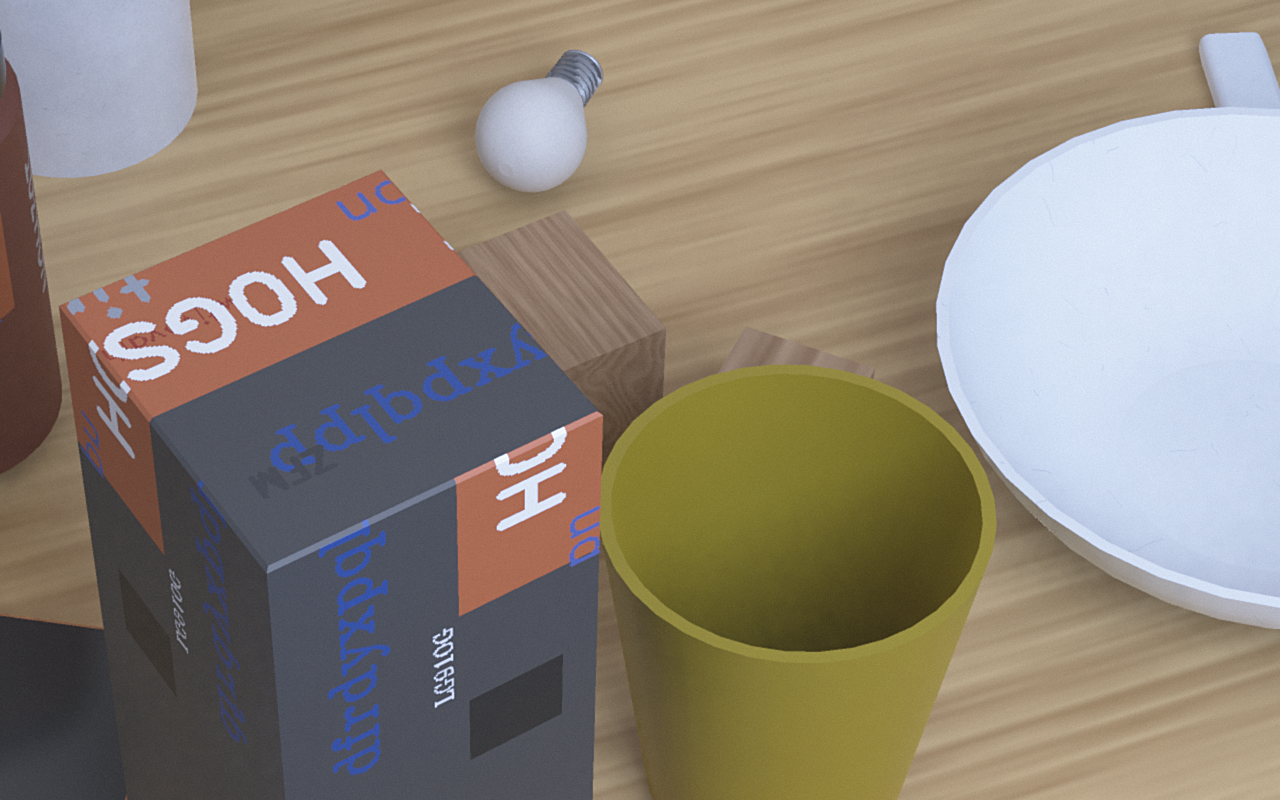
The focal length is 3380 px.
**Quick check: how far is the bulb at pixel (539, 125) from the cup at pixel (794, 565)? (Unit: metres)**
approx 0.17 m

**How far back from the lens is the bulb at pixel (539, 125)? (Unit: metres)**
0.91 m, roughly.

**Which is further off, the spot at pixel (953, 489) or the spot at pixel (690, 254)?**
The spot at pixel (690, 254) sits farther back.

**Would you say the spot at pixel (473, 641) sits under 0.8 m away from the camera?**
Yes.

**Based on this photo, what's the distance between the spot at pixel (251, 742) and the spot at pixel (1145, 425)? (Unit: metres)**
About 0.32 m, straight-line.

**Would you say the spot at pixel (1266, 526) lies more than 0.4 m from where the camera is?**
Yes.

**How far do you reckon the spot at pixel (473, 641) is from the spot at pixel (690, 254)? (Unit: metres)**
It comes to 0.30 m.

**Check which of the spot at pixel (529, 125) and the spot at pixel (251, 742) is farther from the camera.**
I think the spot at pixel (529, 125).

